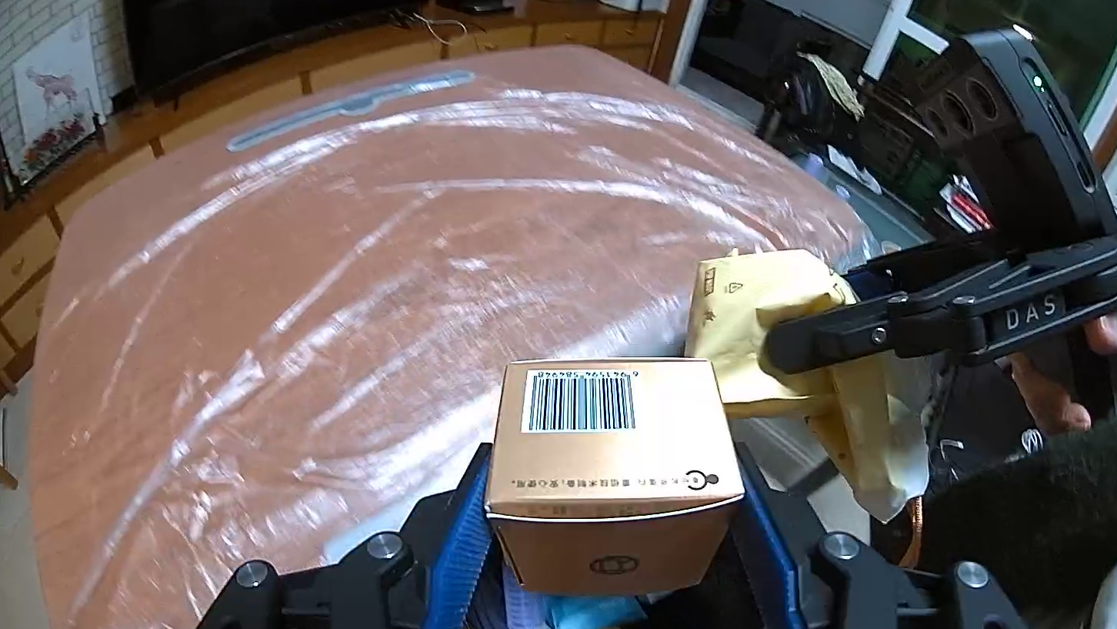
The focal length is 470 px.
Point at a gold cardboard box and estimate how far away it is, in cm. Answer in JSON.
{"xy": [616, 484], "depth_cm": 9.6}
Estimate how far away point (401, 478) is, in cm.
18.0
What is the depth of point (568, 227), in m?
0.302
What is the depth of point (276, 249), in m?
0.241
